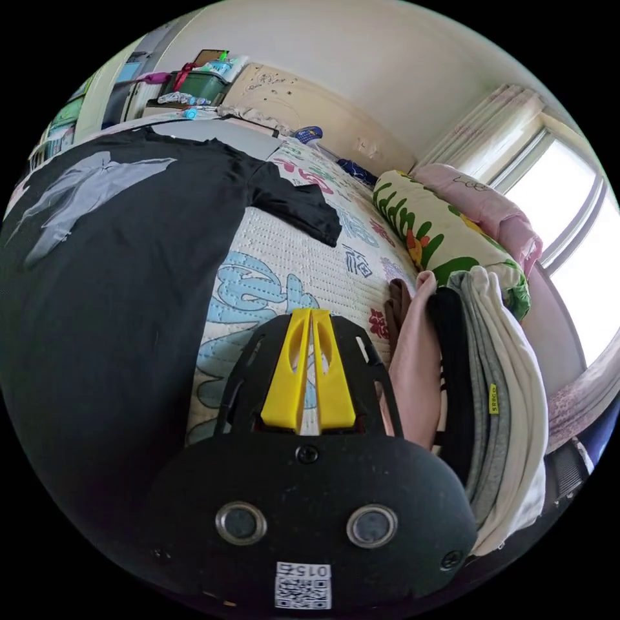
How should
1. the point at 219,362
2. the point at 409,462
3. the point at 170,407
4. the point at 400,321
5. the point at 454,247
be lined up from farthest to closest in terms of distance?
the point at 454,247 → the point at 400,321 → the point at 219,362 → the point at 170,407 → the point at 409,462

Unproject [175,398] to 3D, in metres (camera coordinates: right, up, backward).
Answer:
(-0.106, -0.067, -0.115)

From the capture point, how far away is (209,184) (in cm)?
24.0

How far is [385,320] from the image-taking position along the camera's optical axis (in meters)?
0.337

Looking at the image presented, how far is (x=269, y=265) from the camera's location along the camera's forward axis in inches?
9.67

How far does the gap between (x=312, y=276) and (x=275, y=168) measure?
39.0cm

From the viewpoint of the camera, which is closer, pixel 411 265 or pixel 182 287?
pixel 182 287

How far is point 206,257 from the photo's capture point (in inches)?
7.31

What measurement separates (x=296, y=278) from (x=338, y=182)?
1.005 meters

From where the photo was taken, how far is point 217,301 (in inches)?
7.12

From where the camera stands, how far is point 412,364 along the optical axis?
22.0 cm

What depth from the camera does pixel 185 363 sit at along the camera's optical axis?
0.133 metres

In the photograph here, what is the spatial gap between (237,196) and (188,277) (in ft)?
0.624

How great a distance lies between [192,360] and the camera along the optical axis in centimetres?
13.9

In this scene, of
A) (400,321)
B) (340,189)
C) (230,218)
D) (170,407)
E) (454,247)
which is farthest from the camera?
(340,189)

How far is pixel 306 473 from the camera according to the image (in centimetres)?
4.0

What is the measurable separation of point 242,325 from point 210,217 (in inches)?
6.47

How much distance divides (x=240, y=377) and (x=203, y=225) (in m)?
0.222

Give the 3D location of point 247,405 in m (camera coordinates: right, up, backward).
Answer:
(-0.023, -0.035, -0.063)

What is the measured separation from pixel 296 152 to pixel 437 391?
1.432m

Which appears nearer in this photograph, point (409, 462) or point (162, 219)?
point (409, 462)

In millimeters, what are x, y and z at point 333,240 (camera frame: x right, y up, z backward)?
(54, 150, -351)

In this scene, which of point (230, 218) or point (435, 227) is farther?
point (435, 227)
